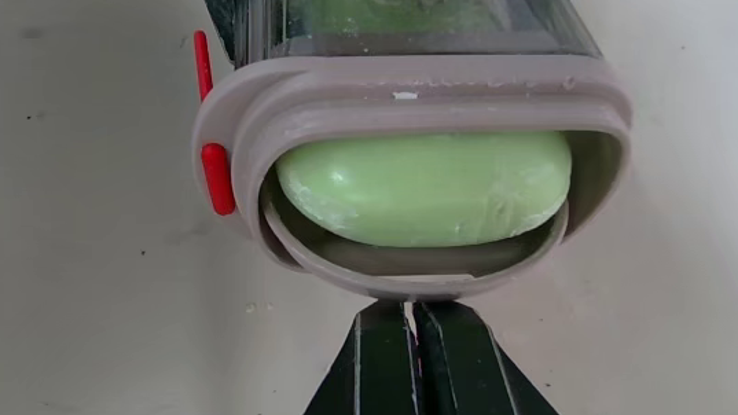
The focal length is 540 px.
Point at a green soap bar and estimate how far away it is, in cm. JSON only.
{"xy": [428, 190], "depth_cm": 7.2}
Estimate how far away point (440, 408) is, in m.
0.07
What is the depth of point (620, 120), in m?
0.07
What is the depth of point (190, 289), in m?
0.12
